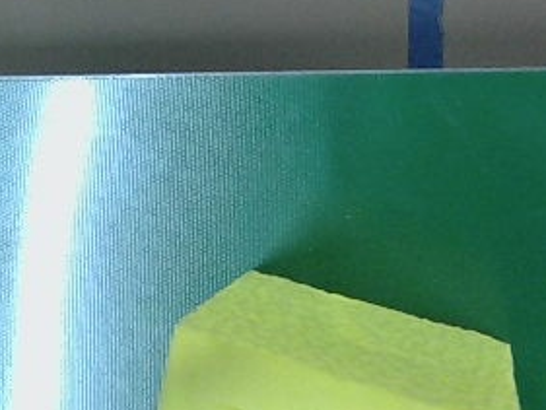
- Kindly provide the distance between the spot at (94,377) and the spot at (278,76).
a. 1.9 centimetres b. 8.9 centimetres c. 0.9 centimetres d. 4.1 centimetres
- b
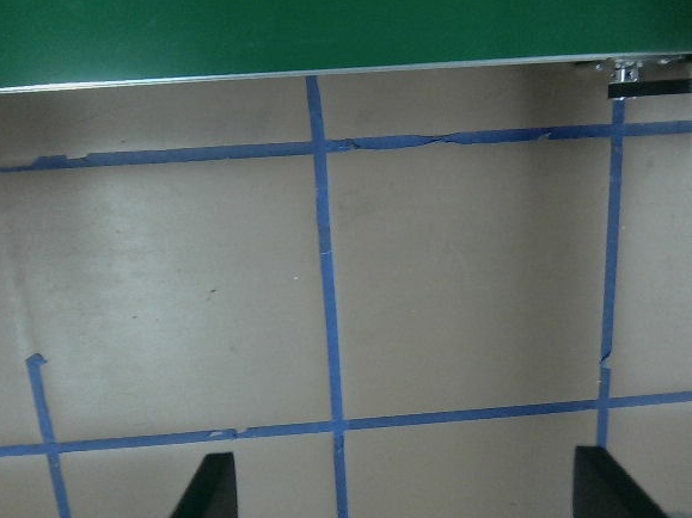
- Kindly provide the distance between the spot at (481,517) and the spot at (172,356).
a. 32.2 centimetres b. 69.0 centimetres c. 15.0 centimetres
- a
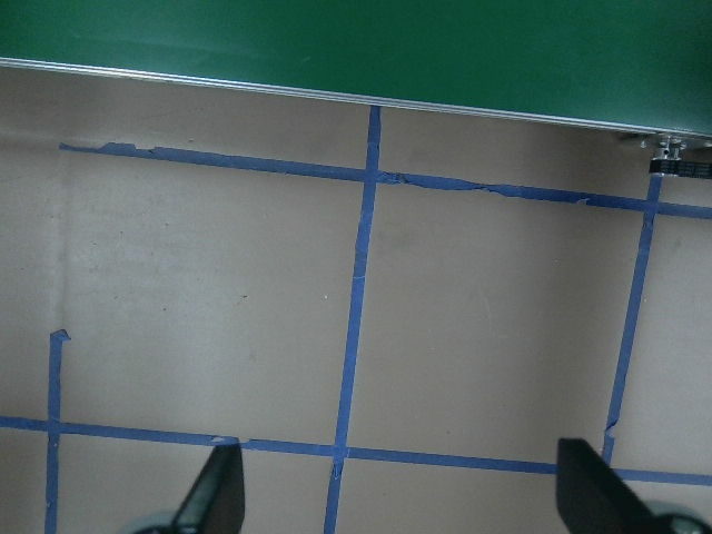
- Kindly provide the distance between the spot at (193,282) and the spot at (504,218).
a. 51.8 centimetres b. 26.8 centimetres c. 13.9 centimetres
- b
